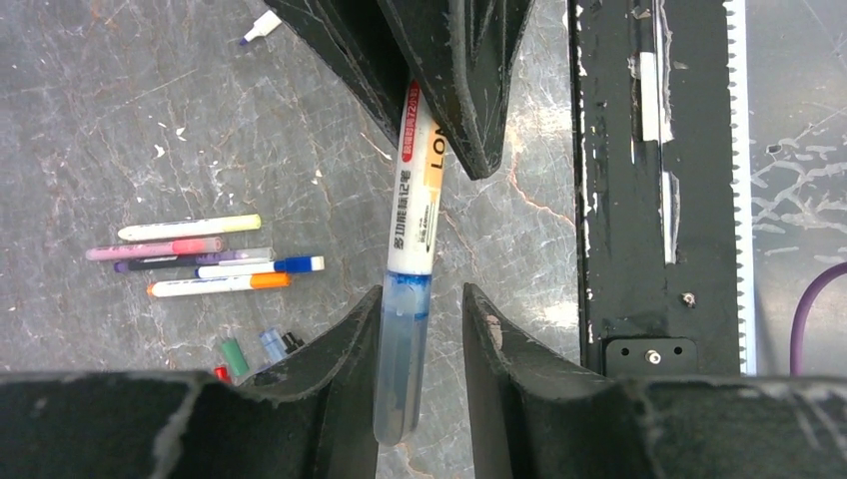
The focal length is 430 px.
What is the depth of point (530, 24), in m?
0.345
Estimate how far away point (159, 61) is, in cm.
36.9
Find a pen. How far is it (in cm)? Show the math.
Position in the image: (404, 319)
Opposite edges: (387, 261), (431, 265)
Size in pixels = √((431 − 387)² + (265 − 261)²) = 44 px
True size ≈ 1.0 cm
Depth = focal length × true size ÷ size in pixels = 430 × 1.0 ÷ 44 = 9.8 cm
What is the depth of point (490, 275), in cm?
35.1
